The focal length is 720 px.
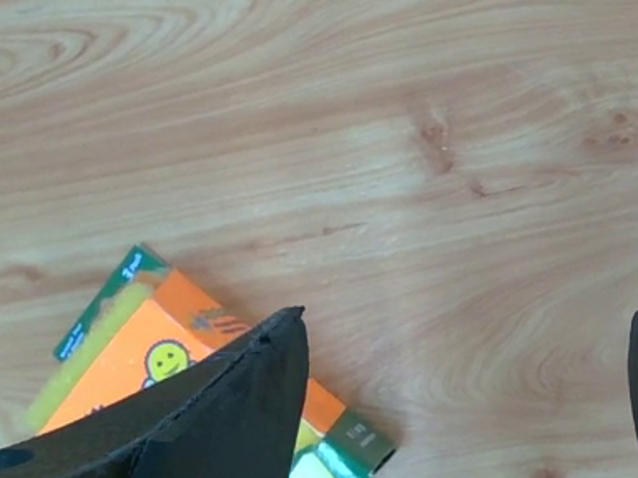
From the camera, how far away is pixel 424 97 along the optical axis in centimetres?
35.4

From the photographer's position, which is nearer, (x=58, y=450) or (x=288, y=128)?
(x=58, y=450)

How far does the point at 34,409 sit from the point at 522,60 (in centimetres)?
26.3

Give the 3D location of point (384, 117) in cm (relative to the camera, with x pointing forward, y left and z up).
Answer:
(35.7, -3.3, 6.1)

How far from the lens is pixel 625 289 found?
1.049 feet

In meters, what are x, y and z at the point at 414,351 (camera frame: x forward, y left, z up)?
(0.340, -0.046, -0.053)

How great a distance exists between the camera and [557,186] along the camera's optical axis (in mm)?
333

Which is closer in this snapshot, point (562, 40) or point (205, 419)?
point (205, 419)

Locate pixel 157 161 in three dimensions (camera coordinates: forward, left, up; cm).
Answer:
(38.2, 7.8, 3.9)

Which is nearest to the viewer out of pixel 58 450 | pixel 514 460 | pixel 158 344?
pixel 58 450

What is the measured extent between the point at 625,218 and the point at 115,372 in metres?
0.23

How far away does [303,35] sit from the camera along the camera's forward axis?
37.3cm

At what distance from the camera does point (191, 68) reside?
38.4cm

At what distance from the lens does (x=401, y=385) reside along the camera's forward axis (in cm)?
34.0

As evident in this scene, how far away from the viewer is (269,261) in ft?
1.19

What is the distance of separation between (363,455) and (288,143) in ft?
0.52

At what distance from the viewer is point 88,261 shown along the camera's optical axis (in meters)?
0.38

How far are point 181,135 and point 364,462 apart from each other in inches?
7.51

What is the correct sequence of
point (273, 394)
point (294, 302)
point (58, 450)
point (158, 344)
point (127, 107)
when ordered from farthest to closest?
point (127, 107)
point (294, 302)
point (158, 344)
point (273, 394)
point (58, 450)

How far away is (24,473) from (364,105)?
30.4 centimetres

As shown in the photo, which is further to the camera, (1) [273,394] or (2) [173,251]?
(2) [173,251]

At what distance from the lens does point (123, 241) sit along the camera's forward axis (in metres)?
0.38

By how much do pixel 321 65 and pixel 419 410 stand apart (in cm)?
17.7
